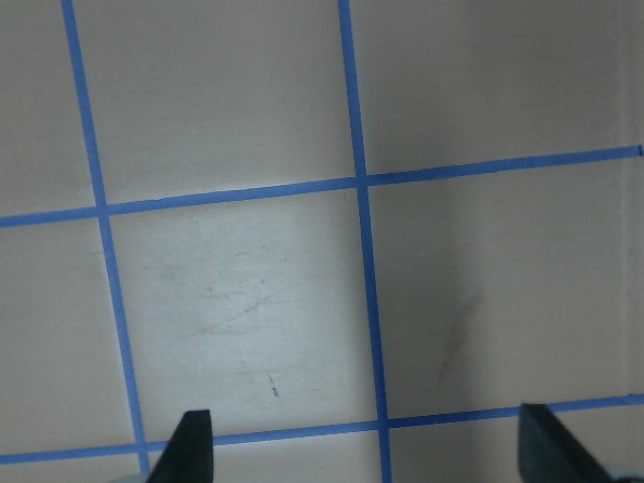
pixel (171, 273) distance from viewpoint: 469 millimetres
pixel (112, 168) distance from viewpoint: 453 millimetres
pixel (97, 106) distance from viewpoint: 443 millimetres
pixel (138, 106) distance from viewpoint: 443 millimetres
pixel (426, 407) distance from viewpoint: 492 millimetres
pixel (415, 243) distance from viewpoint: 464 millimetres
pixel (336, 36) z distance from camera: 433 millimetres
